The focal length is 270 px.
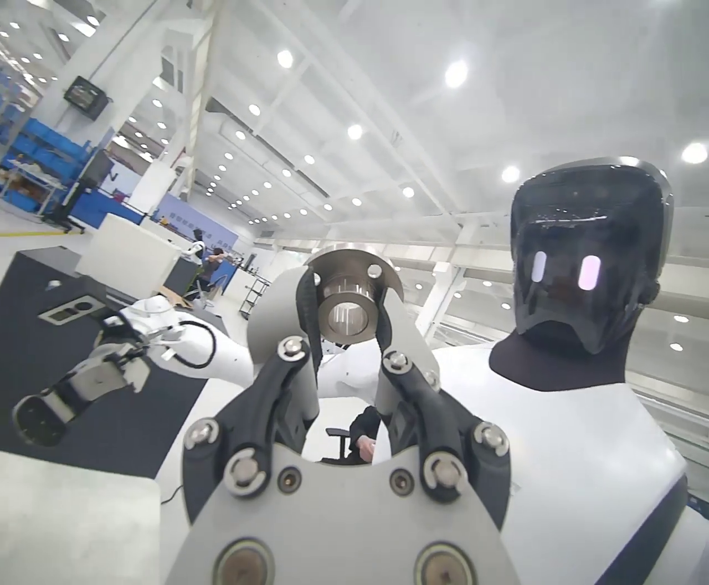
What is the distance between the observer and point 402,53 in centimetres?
376.1

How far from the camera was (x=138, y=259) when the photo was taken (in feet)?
3.17

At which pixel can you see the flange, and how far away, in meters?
[344,317], 0.145 meters

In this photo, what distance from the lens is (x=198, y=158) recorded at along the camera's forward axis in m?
7.49

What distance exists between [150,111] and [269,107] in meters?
2.86

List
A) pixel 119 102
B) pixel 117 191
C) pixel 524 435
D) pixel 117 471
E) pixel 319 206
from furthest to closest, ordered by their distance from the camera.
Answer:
pixel 319 206
pixel 117 191
pixel 119 102
pixel 117 471
pixel 524 435

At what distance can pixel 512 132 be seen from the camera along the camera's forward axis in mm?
3956

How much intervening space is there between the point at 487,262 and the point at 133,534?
6.66 metres

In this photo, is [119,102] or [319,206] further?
[319,206]

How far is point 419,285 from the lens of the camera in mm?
7442

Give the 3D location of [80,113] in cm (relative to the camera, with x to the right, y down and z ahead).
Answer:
(-445.1, -305.2, 397.2)

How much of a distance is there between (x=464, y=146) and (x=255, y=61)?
433.4 centimetres

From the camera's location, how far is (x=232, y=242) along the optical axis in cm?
757.1

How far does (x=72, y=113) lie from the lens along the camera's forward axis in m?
3.90

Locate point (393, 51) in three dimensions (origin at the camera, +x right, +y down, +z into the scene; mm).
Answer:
(718, -3688, 3788)

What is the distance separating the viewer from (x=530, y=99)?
343.3 centimetres

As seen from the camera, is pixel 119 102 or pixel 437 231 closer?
pixel 119 102

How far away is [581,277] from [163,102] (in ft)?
27.38
